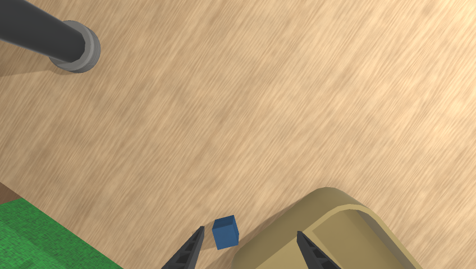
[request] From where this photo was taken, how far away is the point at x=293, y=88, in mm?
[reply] roughly 357mm
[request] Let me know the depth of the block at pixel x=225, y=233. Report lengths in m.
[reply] roughly 0.333m
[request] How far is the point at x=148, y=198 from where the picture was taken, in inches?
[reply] roughly 14.8in
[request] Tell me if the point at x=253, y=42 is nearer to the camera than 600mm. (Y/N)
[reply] Y
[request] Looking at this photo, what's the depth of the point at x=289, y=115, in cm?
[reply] roughly 35.9cm
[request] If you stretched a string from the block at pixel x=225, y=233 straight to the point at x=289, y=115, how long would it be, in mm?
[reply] roughly 234mm
